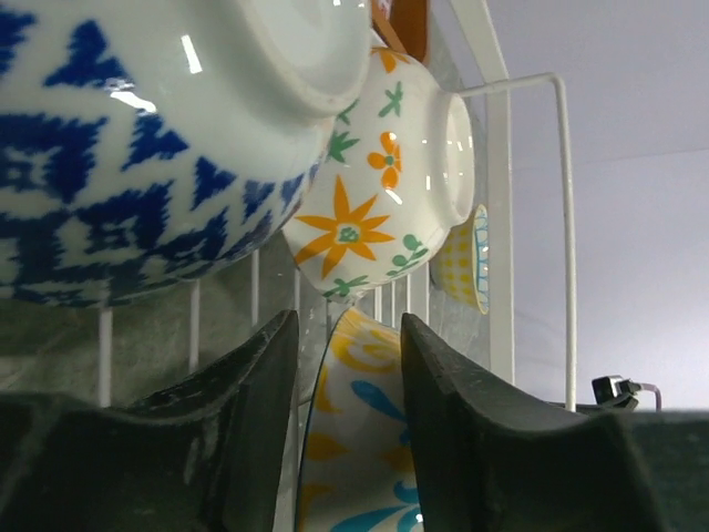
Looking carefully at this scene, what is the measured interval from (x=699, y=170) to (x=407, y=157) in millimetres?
919

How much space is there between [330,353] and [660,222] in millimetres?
909

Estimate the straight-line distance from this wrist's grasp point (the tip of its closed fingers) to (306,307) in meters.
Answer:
0.12

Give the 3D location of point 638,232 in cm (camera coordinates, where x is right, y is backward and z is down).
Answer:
(55.3, -83.2, -7.1)

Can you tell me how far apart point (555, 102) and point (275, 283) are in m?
0.66

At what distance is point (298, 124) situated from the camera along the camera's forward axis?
7.9 cm

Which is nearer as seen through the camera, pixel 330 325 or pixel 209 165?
pixel 209 165

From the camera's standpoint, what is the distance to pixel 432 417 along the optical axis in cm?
8.1

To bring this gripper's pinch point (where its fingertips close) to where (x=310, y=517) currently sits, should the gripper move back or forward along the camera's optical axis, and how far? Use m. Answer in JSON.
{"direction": "back", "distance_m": 0.033}

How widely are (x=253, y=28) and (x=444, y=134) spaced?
0.367 ft

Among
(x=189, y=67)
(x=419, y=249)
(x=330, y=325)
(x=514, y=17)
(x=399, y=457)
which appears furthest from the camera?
(x=514, y=17)

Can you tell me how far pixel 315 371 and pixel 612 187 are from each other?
2.764 ft

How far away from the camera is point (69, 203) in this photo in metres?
0.06

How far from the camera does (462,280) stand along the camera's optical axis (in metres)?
0.45

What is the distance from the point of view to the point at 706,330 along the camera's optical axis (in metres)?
0.76

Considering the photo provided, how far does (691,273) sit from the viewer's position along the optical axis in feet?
2.57

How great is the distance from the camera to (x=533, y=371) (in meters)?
0.88

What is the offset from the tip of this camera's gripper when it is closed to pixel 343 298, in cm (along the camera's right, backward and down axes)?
(-0.5, -4.0, -0.6)

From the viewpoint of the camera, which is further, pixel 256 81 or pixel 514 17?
pixel 514 17

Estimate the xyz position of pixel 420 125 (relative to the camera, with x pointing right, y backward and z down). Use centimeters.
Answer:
(2.4, -15.4, -5.1)

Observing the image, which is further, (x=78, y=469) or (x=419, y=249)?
(x=419, y=249)

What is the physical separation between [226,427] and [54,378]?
9.8cm

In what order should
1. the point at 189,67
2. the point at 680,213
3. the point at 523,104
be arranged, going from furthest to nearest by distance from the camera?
the point at 680,213 → the point at 523,104 → the point at 189,67

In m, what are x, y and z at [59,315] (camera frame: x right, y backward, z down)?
(-0.091, -0.132, 0.014)

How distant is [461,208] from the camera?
179 mm

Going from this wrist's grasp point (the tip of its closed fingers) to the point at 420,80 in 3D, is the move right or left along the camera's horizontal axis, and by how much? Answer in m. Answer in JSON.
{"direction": "right", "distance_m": 0.024}

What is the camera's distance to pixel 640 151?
838mm
